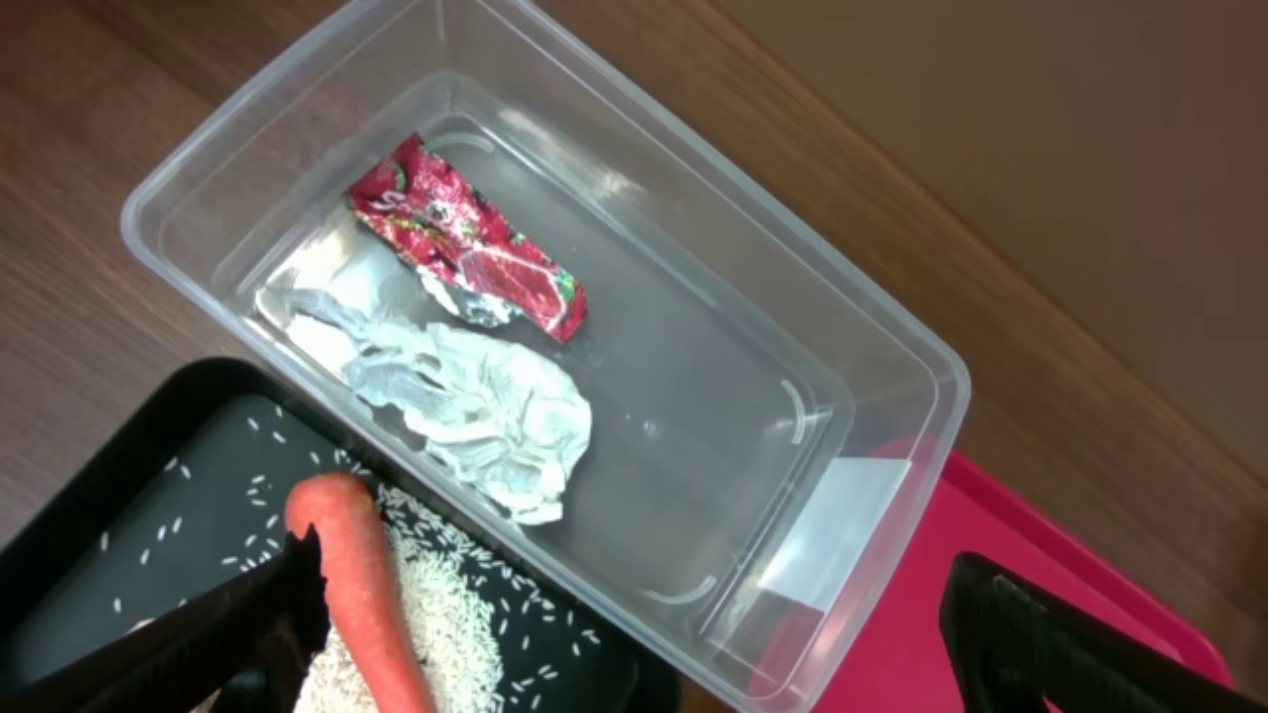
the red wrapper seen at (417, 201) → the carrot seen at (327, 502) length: 16.2 centimeters.
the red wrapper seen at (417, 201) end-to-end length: 13.6 centimeters.
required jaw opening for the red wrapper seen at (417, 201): 4.8 centimeters.
